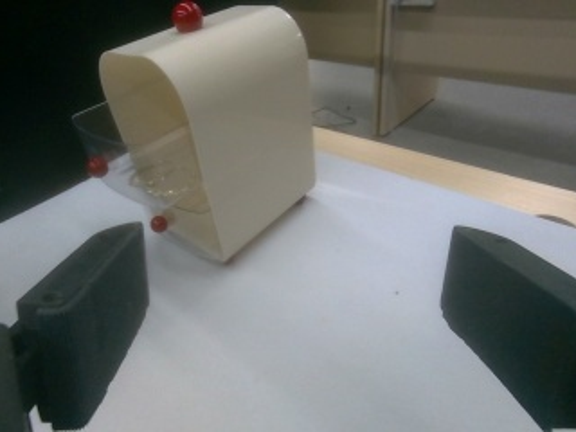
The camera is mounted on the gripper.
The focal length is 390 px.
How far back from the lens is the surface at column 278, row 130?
about 14.9in
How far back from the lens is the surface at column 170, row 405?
about 11.3in
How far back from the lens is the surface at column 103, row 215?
about 19.6in
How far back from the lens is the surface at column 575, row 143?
about 68.7in
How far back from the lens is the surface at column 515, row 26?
about 52.1in
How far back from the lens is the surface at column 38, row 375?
about 2.3in
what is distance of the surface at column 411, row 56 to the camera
about 63.1in
